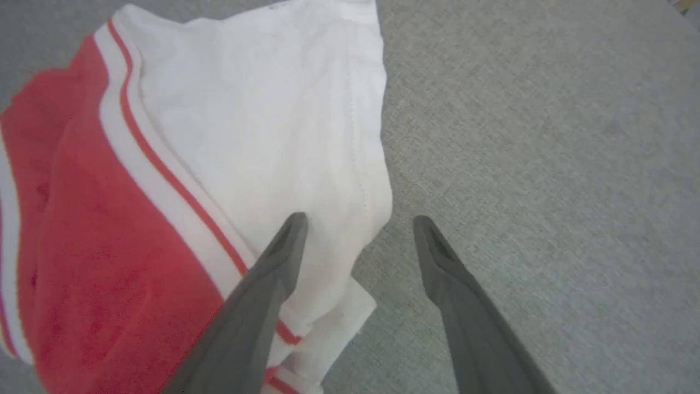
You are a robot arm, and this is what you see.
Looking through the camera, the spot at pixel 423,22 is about 131 mm away.
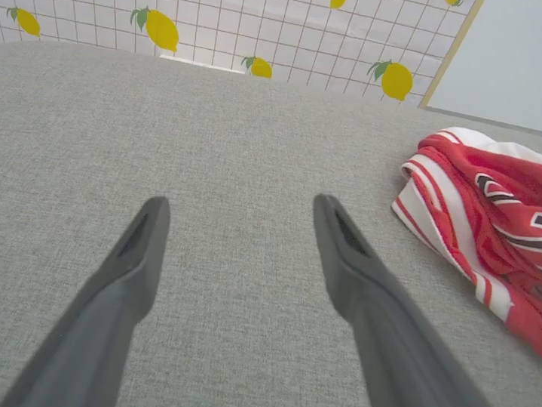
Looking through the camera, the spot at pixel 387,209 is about 275 mm away.
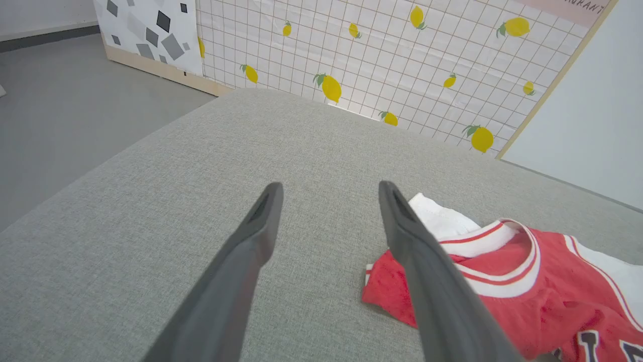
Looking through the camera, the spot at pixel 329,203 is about 252 mm away.
